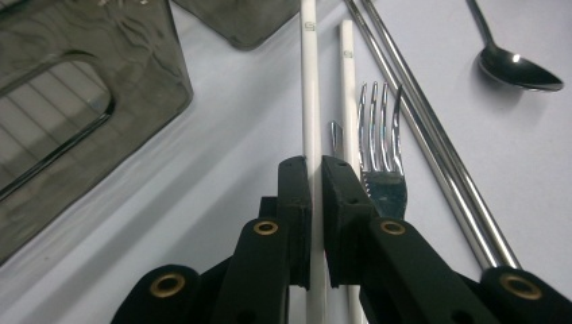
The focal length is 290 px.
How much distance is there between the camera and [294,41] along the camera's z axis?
0.17 meters

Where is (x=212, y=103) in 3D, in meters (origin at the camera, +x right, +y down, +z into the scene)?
(-0.037, -0.030, 0.149)

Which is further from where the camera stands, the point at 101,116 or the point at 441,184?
the point at 441,184

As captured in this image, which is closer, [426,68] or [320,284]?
[320,284]

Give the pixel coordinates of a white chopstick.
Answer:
(309, 81)

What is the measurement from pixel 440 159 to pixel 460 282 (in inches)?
4.44

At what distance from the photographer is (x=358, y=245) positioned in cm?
7.6

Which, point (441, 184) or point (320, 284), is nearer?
point (320, 284)

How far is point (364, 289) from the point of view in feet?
0.24

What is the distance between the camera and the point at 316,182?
10.6 cm

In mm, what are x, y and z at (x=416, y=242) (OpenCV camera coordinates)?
(29, 18, 64)

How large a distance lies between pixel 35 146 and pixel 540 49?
27.6 centimetres

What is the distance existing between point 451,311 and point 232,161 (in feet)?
0.36

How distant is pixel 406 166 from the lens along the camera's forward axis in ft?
0.49

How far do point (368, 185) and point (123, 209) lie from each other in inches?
4.31

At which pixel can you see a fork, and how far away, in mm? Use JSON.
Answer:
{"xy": [382, 115], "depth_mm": 158}

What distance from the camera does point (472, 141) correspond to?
0.523 feet

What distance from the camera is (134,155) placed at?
5.25 inches

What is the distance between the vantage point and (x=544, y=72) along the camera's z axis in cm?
16.3
